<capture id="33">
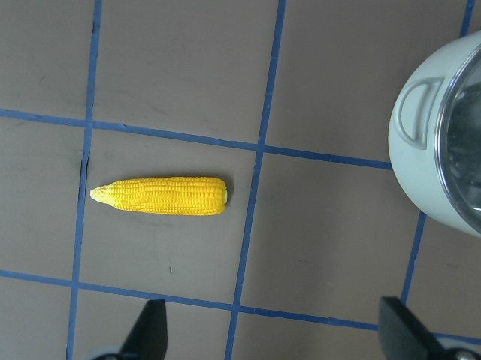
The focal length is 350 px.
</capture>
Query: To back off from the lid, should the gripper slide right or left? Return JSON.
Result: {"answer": "left"}
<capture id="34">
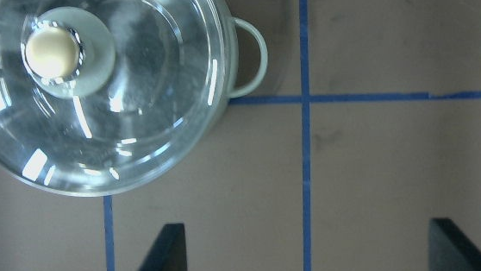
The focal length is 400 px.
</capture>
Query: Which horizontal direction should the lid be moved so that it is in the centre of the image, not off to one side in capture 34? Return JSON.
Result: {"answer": "right"}
